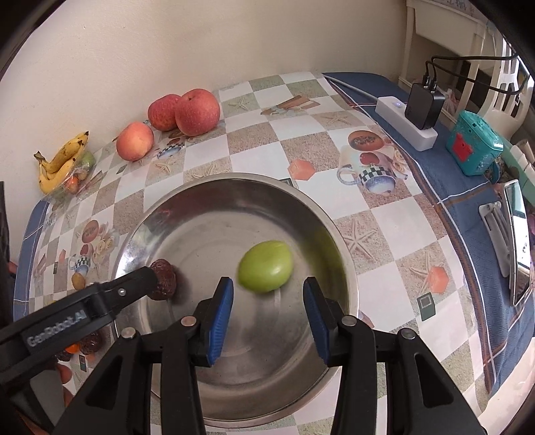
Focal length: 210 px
Seen from in front of a backlit sign showing this photo, does the power strip appear to the left or right of the green fruit at pixel x=265, y=265?
1: right 2: left
1: right
If my eyes are on the wrinkled brown date and I'm where the camera is, should I glance right or left to spot the green fruit at pixel x=265, y=265?
1: left 2: right
2: right
Scanning the photo from the right edge inward, does the wrinkled brown date show up later than the power strip?
1: no 2: yes
2: yes
